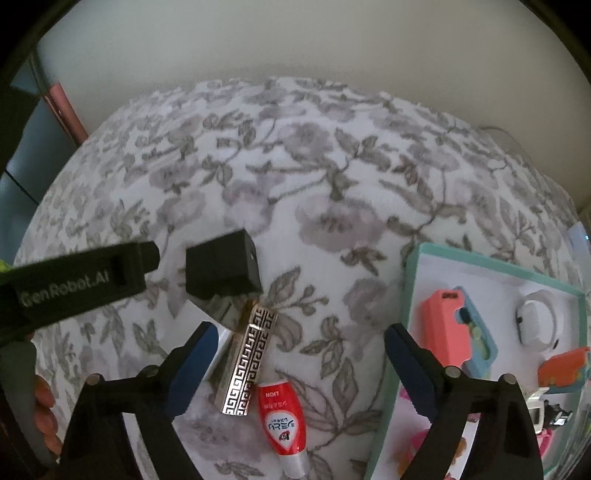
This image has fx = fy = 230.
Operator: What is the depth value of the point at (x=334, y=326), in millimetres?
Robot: 158 mm
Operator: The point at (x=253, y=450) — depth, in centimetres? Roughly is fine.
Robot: 12 cm
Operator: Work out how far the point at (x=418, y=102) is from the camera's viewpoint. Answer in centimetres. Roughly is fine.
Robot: 28 cm
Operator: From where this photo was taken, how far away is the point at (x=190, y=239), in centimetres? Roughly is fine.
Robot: 19 cm
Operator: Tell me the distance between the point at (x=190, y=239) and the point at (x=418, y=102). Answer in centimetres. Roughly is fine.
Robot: 40 cm
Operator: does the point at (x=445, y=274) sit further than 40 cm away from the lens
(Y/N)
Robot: N
